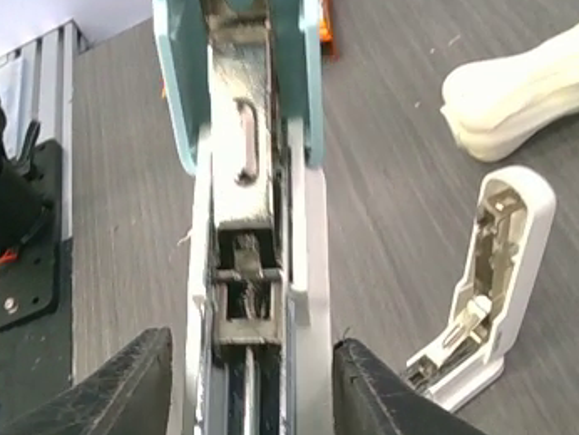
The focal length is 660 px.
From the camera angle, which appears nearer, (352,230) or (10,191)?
(352,230)

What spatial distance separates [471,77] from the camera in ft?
1.281

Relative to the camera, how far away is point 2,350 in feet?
1.543

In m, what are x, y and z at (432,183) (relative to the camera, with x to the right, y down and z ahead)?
(0.091, -0.021, 0.426)

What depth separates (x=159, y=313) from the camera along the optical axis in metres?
0.441

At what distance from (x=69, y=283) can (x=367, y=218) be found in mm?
233

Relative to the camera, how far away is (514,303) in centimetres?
29.5

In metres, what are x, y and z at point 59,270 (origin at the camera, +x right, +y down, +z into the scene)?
(-0.180, 0.041, 0.503)

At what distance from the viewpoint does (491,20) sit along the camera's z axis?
0.499 metres

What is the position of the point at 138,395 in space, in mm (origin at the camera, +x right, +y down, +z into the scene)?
(-26, 31, 110)

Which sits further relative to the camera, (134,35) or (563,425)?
(134,35)

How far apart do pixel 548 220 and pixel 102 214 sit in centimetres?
36.4

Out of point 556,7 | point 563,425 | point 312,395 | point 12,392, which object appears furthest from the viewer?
point 556,7

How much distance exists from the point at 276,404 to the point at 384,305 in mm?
281

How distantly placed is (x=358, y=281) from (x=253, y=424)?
295 millimetres

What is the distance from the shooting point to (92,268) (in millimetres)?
494

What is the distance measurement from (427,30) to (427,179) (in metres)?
0.150

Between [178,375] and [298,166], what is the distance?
1.003 feet

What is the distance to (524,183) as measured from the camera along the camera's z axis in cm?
26.4

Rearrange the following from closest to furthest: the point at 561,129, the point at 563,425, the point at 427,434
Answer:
1. the point at 427,434
2. the point at 563,425
3. the point at 561,129

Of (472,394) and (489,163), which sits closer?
(472,394)

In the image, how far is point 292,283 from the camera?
0.374ft

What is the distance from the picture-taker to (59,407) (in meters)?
0.094
